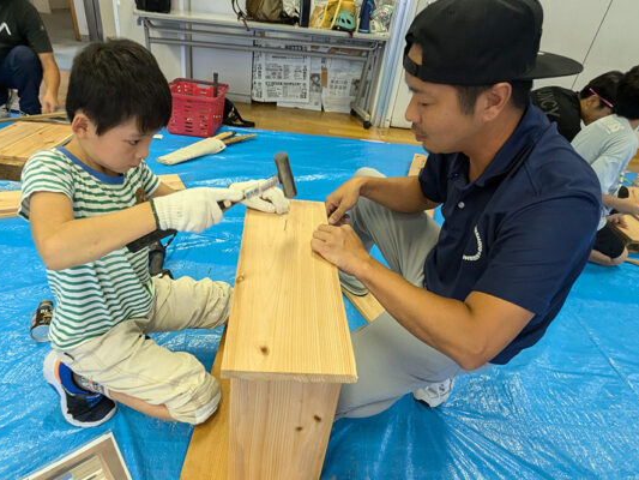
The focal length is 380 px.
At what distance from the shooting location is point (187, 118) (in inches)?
131

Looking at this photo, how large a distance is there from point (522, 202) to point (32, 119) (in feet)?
11.5

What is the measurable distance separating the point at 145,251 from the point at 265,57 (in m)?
4.10

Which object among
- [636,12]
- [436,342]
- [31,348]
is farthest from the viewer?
[636,12]

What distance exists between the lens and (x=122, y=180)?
44.4 inches

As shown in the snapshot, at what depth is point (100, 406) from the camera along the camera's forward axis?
4.23 ft

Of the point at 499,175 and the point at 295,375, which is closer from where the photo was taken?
the point at 295,375

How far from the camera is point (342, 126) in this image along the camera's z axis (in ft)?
14.7

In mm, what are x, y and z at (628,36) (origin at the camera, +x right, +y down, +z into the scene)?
(3302, -2173, 4169)

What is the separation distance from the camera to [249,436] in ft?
3.15

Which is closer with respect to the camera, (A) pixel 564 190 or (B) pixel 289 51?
(A) pixel 564 190

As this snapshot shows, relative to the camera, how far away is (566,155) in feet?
3.26

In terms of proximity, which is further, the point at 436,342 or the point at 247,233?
the point at 247,233

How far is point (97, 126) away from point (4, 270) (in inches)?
50.9

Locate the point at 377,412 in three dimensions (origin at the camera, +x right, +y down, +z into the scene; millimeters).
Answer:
(190, 573, 1273)

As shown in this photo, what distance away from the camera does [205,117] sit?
3317 mm

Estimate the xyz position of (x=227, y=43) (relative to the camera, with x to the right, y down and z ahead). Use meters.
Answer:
(-1.05, -2.22, 4.29)

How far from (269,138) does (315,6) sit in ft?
6.12

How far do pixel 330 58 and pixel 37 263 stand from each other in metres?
3.99

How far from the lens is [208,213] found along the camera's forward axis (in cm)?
100

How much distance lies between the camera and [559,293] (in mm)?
1045

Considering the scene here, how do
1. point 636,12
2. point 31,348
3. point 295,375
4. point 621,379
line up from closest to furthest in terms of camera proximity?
1. point 295,375
2. point 31,348
3. point 621,379
4. point 636,12

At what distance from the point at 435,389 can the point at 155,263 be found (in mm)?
1364
